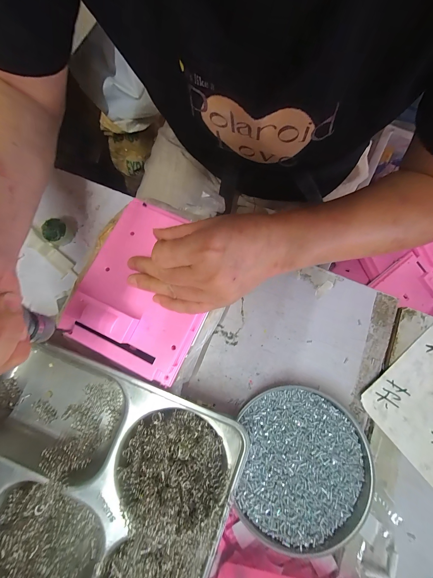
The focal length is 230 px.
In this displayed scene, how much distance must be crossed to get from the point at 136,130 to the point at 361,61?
0.608 m

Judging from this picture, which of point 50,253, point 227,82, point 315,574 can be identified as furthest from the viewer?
point 50,253

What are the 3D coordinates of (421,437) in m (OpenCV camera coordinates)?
(0.209, 0.151, 0.237)

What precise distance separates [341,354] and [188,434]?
18.8 centimetres

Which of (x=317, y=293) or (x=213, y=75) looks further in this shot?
(x=317, y=293)

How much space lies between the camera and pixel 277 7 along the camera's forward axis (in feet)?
0.455

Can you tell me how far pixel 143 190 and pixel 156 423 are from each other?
0.360m

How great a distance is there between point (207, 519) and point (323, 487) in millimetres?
114

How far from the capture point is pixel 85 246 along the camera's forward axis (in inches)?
11.96

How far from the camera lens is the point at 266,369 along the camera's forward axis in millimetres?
265

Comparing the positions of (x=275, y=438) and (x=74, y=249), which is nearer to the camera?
(x=275, y=438)

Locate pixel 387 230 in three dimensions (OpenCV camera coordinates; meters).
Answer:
(0.166, -0.057, 0.226)

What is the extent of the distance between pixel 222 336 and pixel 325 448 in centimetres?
15.1

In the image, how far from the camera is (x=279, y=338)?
27.3 cm

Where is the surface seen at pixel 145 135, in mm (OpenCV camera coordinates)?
(-201, -435, 661)

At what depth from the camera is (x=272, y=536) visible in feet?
0.692

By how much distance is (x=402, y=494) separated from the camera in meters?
0.226

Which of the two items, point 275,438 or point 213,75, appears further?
point 275,438

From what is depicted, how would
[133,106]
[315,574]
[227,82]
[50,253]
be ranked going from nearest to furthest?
[227,82]
[315,574]
[50,253]
[133,106]

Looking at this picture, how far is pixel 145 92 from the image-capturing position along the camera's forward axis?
0.541m

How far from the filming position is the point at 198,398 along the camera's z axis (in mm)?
257

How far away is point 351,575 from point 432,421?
0.162m

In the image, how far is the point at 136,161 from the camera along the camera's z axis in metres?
0.701
